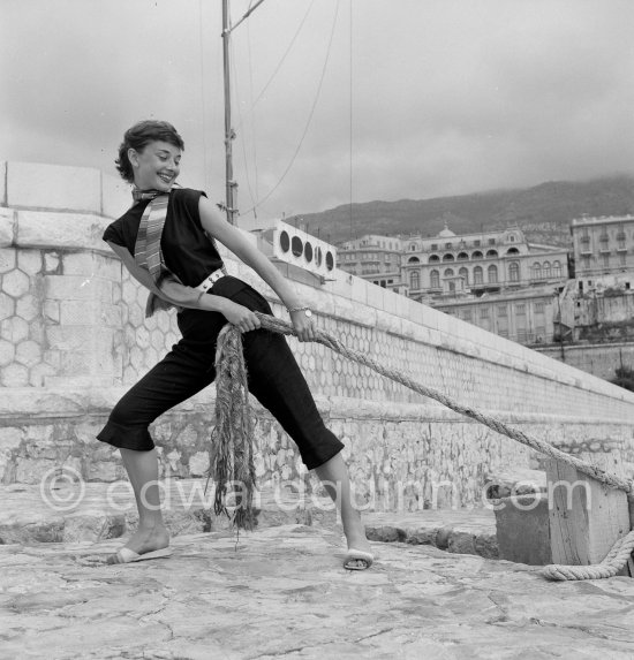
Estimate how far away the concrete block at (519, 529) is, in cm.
379.9
